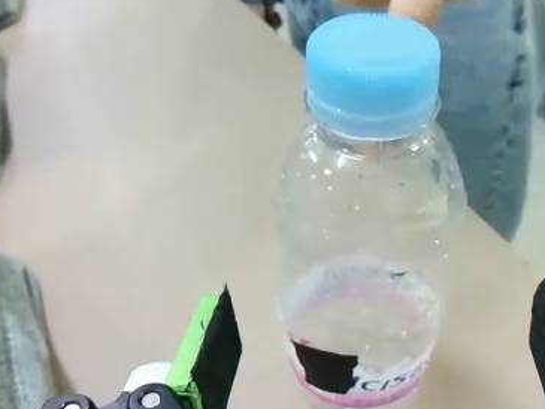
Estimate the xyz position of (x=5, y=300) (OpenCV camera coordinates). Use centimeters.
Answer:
(-13.3, 4.9, 24.8)

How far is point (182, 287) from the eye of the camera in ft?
0.967

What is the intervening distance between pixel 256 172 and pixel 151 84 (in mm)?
164

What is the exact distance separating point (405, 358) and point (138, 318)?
0.161 meters

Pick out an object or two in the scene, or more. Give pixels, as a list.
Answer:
- blue-capped water bottle [369,235]

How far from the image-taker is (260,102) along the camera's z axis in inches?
16.21

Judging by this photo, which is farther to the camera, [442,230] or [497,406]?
[497,406]

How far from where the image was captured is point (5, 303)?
9.56 inches

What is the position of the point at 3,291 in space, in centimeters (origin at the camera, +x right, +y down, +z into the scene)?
(-14.1, 4.7, 26.3)

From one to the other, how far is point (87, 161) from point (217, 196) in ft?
0.384

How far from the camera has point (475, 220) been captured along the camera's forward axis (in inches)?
11.56

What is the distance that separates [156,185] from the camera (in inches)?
14.13

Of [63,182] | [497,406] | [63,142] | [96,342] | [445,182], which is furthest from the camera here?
[63,142]

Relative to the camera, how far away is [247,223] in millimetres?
323

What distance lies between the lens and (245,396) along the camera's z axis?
0.796 feet

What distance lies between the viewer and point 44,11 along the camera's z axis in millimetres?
658

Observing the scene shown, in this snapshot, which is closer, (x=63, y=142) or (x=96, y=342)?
(x=96, y=342)
